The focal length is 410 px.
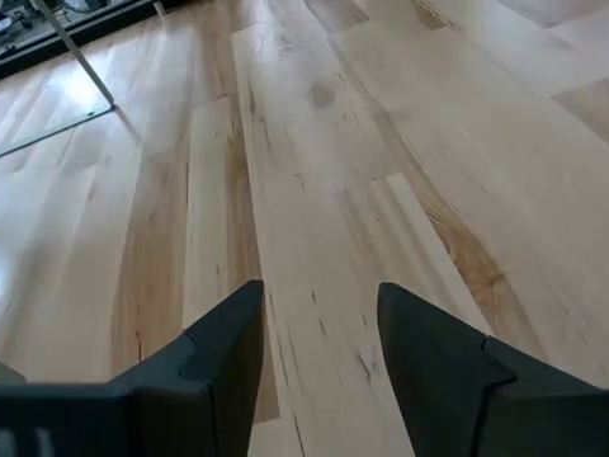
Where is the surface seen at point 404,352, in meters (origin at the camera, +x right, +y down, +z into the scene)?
(0.021, 0.027, 0.089)

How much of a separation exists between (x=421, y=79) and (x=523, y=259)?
0.173 meters

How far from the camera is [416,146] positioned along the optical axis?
257 millimetres

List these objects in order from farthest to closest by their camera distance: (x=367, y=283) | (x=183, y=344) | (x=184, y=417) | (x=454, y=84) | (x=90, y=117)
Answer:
(x=90, y=117)
(x=454, y=84)
(x=367, y=283)
(x=183, y=344)
(x=184, y=417)

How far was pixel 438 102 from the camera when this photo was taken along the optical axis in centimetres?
28.2

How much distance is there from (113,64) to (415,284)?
1.730 feet

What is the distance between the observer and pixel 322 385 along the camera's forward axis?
0.565 feet

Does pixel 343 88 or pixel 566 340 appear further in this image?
pixel 343 88

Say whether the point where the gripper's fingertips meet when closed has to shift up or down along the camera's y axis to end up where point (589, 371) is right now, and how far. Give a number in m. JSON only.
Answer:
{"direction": "down", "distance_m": 0.031}

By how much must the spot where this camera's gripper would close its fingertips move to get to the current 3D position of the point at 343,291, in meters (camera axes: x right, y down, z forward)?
(0.012, 0.011, 0.091)

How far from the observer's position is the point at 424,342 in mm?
79

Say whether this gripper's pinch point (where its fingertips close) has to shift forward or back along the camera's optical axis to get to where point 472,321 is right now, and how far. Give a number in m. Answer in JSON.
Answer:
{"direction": "forward", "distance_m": 0.064}

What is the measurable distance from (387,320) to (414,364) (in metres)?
0.016

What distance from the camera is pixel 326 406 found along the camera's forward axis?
0.544 feet

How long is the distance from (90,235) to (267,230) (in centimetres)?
14.1

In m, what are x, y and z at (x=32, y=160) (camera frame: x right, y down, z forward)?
(-0.280, -0.070, 0.410)

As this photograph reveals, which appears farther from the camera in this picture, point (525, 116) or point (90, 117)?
point (90, 117)

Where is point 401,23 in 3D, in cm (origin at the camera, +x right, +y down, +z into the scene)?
(8.8, -18.7, 37.7)

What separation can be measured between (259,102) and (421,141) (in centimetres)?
15.6

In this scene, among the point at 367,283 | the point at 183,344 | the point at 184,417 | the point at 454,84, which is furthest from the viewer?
the point at 454,84

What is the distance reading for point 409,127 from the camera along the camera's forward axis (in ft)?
0.892

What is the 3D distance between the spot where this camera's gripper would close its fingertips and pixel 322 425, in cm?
7.7

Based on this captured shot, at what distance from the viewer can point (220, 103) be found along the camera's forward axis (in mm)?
373

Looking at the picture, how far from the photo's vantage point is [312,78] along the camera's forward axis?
35.4 cm

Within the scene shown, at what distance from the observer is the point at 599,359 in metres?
0.151

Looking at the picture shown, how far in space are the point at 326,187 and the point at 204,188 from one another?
92 millimetres

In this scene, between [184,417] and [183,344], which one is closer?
[184,417]
